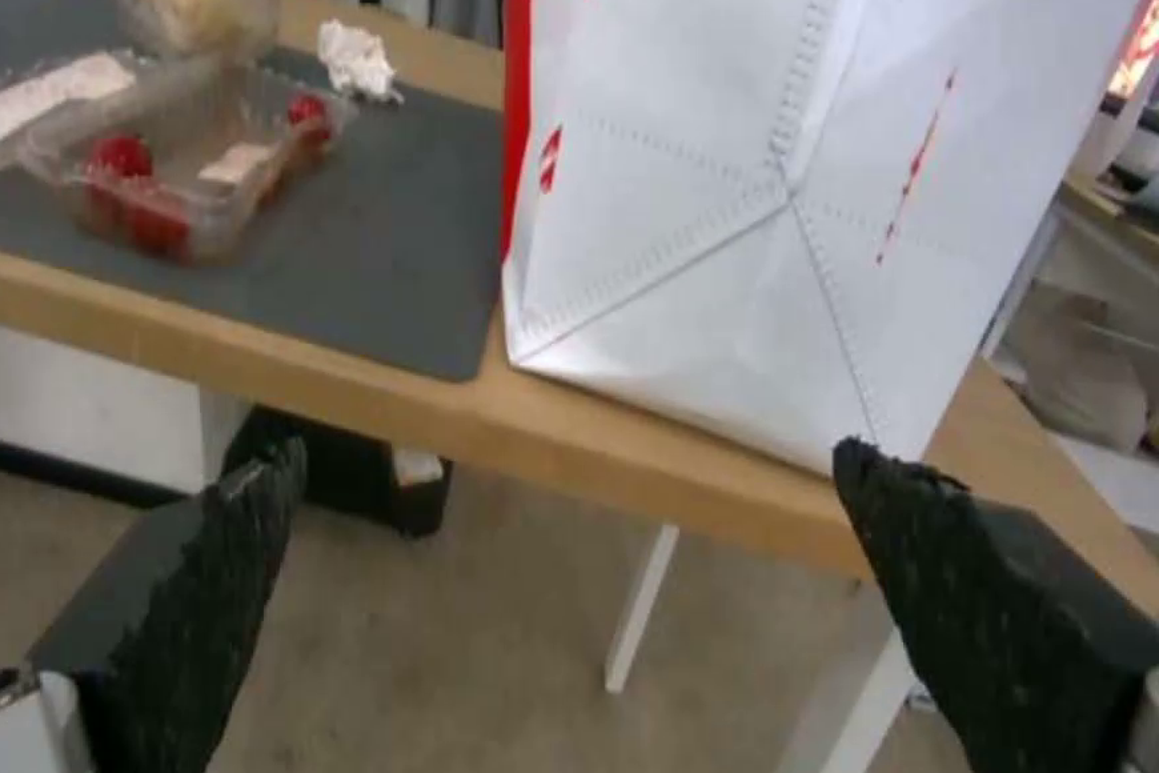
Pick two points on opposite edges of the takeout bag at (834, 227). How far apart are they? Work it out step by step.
Actual span: about 21.9 cm
Endpoints: (513, 227), (1037, 227)
Span in the image = 1037 - 513 = 524 px
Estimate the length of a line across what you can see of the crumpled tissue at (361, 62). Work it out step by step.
Actual span: about 5.2 cm
Endpoints: (328, 77), (385, 53)
Span in the image = sqrt((385 - 328)^2 + (77 - 53)^2) = 62 px
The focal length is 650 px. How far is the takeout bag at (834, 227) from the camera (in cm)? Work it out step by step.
Distance from the camera = focal length * actual span / span in the image = 650 * 21.9 / 524 = 27.2 cm
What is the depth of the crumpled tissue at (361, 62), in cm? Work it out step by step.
Distance from the camera = focal length * actual span / span in the image = 650 * 5.2 / 62 = 54.5 cm
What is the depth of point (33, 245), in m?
0.312
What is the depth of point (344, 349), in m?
0.306
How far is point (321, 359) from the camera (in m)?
0.299
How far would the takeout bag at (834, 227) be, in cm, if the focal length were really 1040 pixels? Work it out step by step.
Distance from the camera = focal length * actual span / span in the image = 1040 * 21.9 / 524 = 43.5 cm
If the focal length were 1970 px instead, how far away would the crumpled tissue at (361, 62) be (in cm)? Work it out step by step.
Distance from the camera = focal length * actual span / span in the image = 1970 * 5.2 / 62 = 165.2 cm
